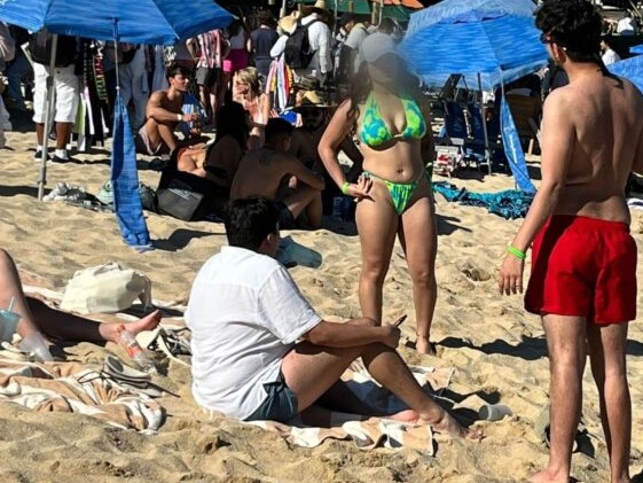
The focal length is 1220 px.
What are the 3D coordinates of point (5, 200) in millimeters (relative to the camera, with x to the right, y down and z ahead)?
(-2168, -283, 8430)

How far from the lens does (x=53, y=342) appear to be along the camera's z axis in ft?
17.2

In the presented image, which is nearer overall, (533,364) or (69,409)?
(69,409)

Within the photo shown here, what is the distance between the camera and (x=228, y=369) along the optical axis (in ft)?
14.2

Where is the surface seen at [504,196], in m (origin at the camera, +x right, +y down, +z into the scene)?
(1.64, -0.40, 10.90)

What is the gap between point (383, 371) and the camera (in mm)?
4453

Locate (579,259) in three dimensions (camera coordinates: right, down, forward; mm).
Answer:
(808, 57, 3814)

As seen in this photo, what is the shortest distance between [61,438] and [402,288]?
12.2ft

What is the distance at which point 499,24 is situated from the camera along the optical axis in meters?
13.1

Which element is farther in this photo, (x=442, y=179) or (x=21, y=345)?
(x=442, y=179)

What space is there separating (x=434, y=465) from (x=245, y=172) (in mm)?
4120

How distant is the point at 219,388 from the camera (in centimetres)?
436

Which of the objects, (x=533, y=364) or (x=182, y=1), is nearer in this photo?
(x=533, y=364)

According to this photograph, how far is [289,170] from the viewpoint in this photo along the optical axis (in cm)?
808

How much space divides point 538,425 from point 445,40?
29.1 ft

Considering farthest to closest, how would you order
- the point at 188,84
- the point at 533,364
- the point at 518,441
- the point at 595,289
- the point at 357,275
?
the point at 188,84 → the point at 357,275 → the point at 533,364 → the point at 518,441 → the point at 595,289

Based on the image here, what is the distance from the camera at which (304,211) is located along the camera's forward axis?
28.5 feet

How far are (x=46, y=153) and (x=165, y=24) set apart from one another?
4.40 ft

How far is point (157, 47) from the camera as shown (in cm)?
1285

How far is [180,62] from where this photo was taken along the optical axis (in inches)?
435

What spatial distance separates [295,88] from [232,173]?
4.40 m

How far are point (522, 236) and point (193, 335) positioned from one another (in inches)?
53.4

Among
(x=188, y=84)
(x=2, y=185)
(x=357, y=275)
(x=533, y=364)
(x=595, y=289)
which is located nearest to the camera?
(x=595, y=289)
